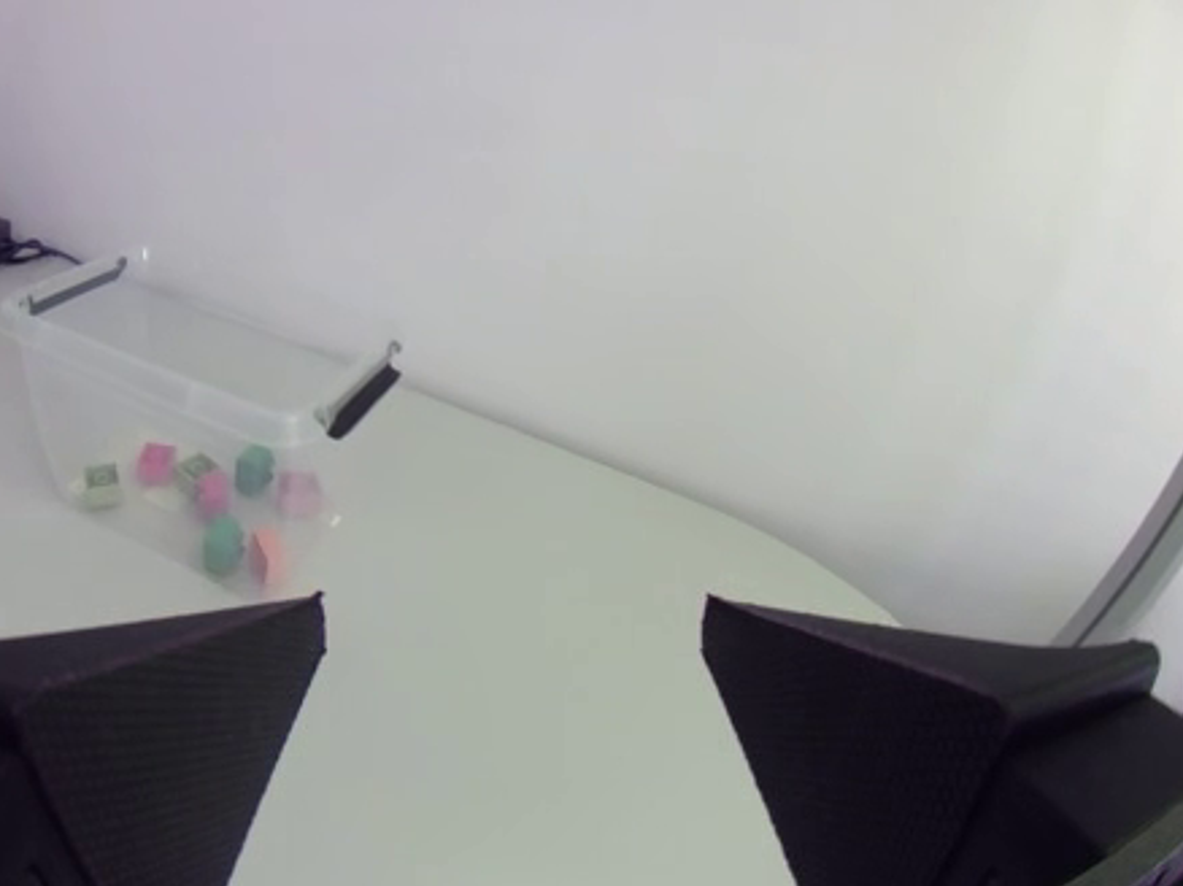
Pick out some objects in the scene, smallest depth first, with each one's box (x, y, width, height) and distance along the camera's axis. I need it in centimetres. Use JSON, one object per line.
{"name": "clear plastic bin", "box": [3, 251, 397, 343], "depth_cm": 33.0}
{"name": "green block", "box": [235, 446, 40, 51], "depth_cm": 33.9}
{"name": "pink block", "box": [273, 470, 48, 49], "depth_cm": 36.1}
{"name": "pink block", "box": [135, 443, 41, 43], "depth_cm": 36.3}
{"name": "pink block", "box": [197, 470, 35, 51], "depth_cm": 36.5}
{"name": "green block", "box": [81, 465, 43, 46], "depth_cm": 39.9}
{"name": "green block", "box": [203, 516, 40, 62], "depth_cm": 40.3}
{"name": "pink block", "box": [248, 527, 38, 56], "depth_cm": 40.8}

